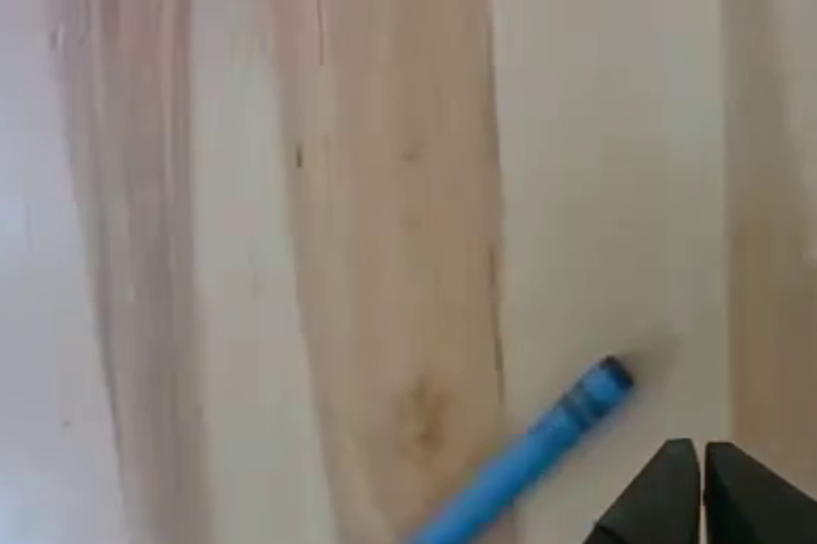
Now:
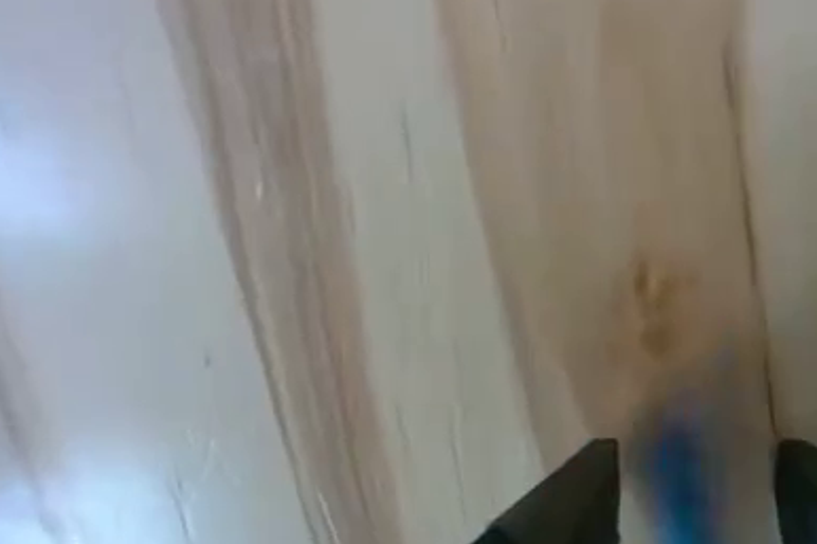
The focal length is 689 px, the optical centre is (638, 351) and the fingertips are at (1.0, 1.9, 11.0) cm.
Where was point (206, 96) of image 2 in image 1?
[96, 221]
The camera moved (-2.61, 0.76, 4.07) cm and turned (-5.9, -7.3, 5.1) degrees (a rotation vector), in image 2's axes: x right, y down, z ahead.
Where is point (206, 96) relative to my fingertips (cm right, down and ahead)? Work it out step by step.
Same point in image 1: (96, 221)
Lens distortion: small
Without the rotation = (96, 221) rotated by (5.9, 7.3, -5.1) degrees = (205, 203)
Parallax in y = 203 - 96 = 107 px
Pixels from centre = 203 - 351 = -148 px
Depth = (focal length × move down - pixels from centre × move ahead) / parallax = (689 × 0.76 - (-148) × 4.07) / 107 = (523.64 - (-602.36)) / 107 = 1126 / 107 = 10.5 cm
Right of the camera ≈ -6.7 cm
Down from the camera ≈ -4.0 cm
From the fingertips = (right, down, depth) - fingertips = (-6.7, -4.0, 10.5) - (1.0, 1.9, 11.0) = (-7.7, -5.9, -0.5) cm
Would the fingertips close on that exact spot? no
